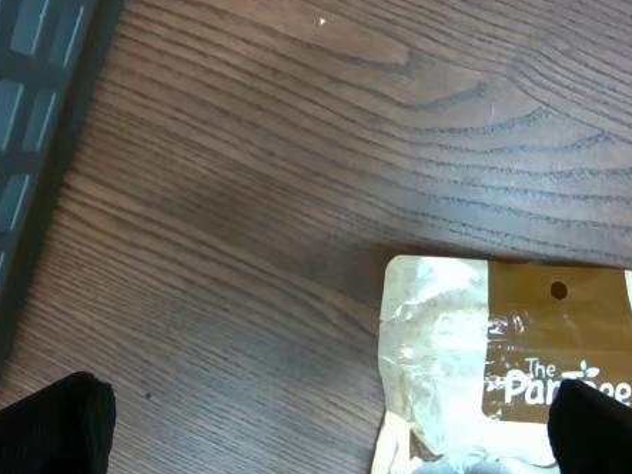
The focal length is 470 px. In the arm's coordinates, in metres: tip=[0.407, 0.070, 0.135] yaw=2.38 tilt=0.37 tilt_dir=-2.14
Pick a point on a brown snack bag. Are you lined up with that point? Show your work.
Brown snack bag: at (500, 329)
Spot straight below the gripper: (343, 277)
Gap right in the image ≈ 0.065 m
Gap up in the image ≈ -0.012 m
Image right, in the arm's axes = (cos(yaw), sin(yaw)) = (cos(2.38), sin(2.38)) = (-0.724, 0.690)
Image up, in the arm's axes = (-sin(yaw), cos(yaw)) = (-0.690, -0.724)
Move = gap right · image right + gap up · image up = 0.065 · (-0.724, 0.690) + (-0.012) · (-0.690, -0.724) = (-0.039, 0.054) m
Goal = tip + move = (0.407, 0.070) + (-0.039, 0.054) = (0.368, 0.124) m
Length of the move = √((-0.039)² + 0.054²) = 0.067 m
Lined up (within 0.02 m)? 0.067 ≥ 0.02, so no
